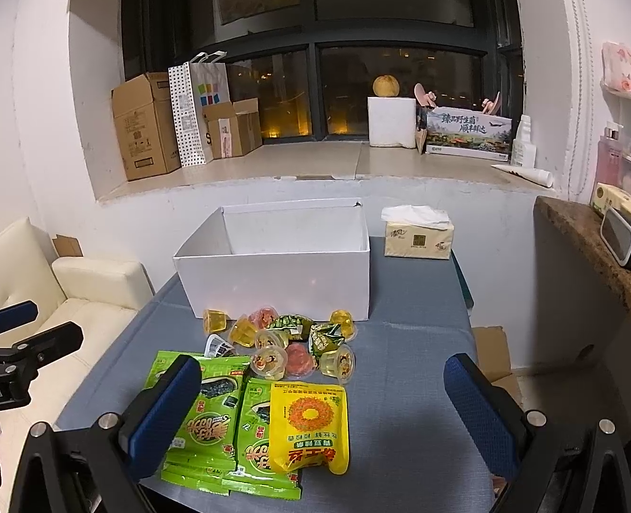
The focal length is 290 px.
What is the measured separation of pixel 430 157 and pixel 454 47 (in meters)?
0.529

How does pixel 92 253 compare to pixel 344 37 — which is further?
pixel 92 253

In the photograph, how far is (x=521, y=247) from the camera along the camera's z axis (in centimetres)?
63.7

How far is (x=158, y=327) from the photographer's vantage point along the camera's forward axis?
1.442 ft

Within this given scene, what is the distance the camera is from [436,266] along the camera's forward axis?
533mm

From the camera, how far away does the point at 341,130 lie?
1.127 m

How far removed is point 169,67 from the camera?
41.27 inches

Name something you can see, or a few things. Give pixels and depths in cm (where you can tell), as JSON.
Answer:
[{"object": "yellow snack pack", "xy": [311, 425], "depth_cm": 26.4}, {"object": "tissue pack", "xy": [418, 239], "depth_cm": 53.8}, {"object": "brown counter", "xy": [611, 268]}]

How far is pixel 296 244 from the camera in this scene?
1.938 ft

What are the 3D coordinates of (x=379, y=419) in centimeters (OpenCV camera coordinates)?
(7.2, 18.1, 28.4)

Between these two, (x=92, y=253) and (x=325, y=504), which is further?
(x=92, y=253)

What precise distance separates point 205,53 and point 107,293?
97.2 cm

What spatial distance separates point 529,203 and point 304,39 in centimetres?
97.0

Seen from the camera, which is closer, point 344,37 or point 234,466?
point 234,466

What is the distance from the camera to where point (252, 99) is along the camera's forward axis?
1078mm

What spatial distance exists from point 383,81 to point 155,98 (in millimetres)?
789

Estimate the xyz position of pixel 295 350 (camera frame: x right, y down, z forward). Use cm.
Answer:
(-2.5, 11.7, 35.1)

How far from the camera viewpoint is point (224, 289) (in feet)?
1.356
